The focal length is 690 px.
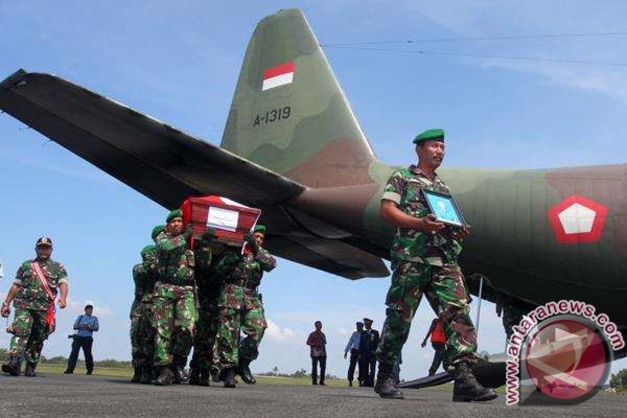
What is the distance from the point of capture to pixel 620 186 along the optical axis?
8.02 meters

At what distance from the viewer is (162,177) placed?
9805mm

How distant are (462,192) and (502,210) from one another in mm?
599

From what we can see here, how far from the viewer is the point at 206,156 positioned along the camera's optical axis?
9.25 meters

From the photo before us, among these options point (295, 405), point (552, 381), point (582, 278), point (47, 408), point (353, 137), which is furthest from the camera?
point (353, 137)

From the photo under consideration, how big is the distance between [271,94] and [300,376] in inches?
569

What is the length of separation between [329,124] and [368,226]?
9.30 feet

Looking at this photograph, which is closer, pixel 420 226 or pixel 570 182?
pixel 420 226

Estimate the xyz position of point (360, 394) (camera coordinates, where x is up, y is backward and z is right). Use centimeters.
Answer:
(-164, -609, 41)

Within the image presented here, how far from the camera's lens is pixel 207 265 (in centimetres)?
701

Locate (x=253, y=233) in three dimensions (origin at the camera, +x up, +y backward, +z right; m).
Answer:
(-0.25, -6.95, -0.61)

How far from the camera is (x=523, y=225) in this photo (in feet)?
27.8

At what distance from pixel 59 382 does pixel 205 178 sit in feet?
12.5

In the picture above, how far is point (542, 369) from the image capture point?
682 cm

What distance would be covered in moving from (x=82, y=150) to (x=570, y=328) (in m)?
6.60

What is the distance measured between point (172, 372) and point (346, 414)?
3678 millimetres

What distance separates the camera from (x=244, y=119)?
13.0 meters

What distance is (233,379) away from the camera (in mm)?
6844

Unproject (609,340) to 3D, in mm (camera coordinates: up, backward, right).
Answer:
(-1422, -7445, 3202)

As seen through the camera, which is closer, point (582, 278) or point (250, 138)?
point (582, 278)

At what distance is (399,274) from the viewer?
486 centimetres

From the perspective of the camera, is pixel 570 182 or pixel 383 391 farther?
pixel 570 182

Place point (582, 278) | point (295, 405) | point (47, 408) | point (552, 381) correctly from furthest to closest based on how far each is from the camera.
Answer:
1. point (582, 278)
2. point (552, 381)
3. point (295, 405)
4. point (47, 408)
